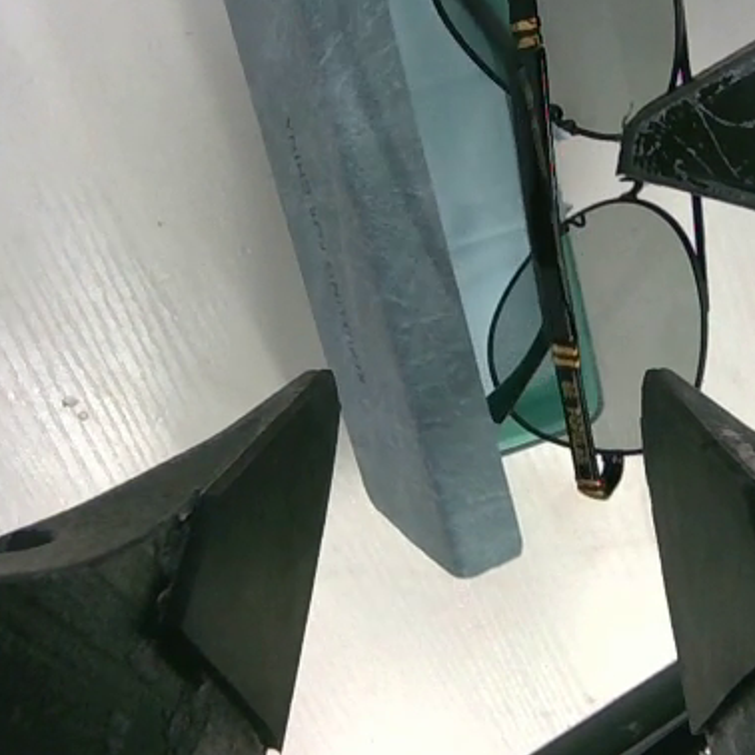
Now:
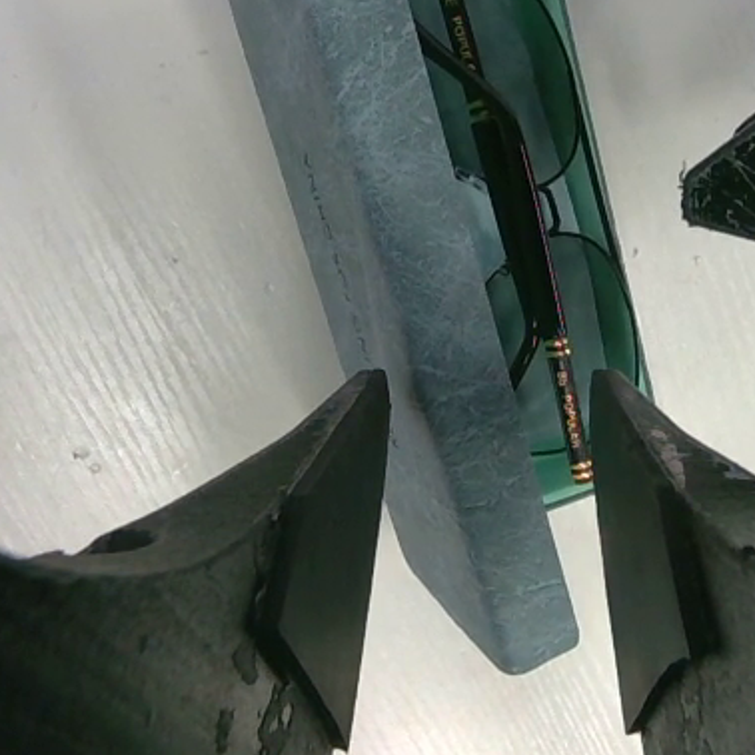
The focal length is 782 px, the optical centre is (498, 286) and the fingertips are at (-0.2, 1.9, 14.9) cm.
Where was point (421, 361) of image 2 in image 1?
[388, 292]
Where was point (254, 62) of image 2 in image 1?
[242, 37]
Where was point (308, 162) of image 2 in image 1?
[290, 124]
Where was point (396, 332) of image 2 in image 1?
[366, 268]
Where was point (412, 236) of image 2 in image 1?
[382, 183]
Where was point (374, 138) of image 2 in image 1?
[351, 98]
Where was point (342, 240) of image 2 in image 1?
[319, 192]
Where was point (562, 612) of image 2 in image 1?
[507, 522]
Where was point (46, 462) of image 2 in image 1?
[37, 409]
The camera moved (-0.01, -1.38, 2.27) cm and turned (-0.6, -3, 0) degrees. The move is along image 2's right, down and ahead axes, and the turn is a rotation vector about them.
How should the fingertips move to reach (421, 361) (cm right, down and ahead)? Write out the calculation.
Match in image 1: (388, 292)
Lens distortion: small
With the camera's turn undone = (388, 292) rotated by (0.6, 3, 0) degrees = (429, 284)
Shift in y = 284 - 361 = -77 px
Pixels from centre = 284 - 286 = -2 px
Depth = (focal length * move down - pixels from centre * move ahead) / shift = (782 * (-1.38) - (-2) * 2.27) / (-77) = (-1079.16 - (-4.54)) / (-77) = -1074.62 / (-77) = 14.0 cm
Right of the camera = (x - centre x) * depth / focal length = (421 - 498) * 14.0 / 782 = -1.4 cm
Down from the camera = (y - centre y) * depth / focal length = (361 - 286) * 14.0 / 782 = 1.3 cm
From the fingertips = (right, down, depth) - fingertips = (-1.4, 1.3, 14.0) - (-0.2, 1.9, 14.9) = (-1.2, -0.6, -0.9) cm
Between the fingers? maybe
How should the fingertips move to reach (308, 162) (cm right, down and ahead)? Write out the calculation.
Match in image 1: (290, 124)
Lens distortion: small
With the camera's turn undone = (290, 124) rotated by (0.6, 3, 0) degrees = (333, 118)
Shift in y = 118 - 162 = -44 px
Pixels from centre = 118 - 286 = -168 px
Depth = (focal length * move down - pixels from centre * move ahead) / shift = (782 * (-1.38) - (-168) * 2.27) / (-44) = (-1079.16 - (-381.36)) / (-44) = -697.8 / (-44) = 15.9 cm
Right of the camera = (x - centre x) * depth / focal length = (308 - 498) * 15.9 / 782 = -3.9 cm
Down from the camera = (y - centre y) * depth / focal length = (162 - 286) * 15.9 / 782 = -2.5 cm
From the fingertips = (right, down, depth) - fingertips = (-3.9, -2.5, 15.9) - (-0.2, 1.9, 14.9) = (-3.7, -4.4, 1.0) cm
Between the fingers? no
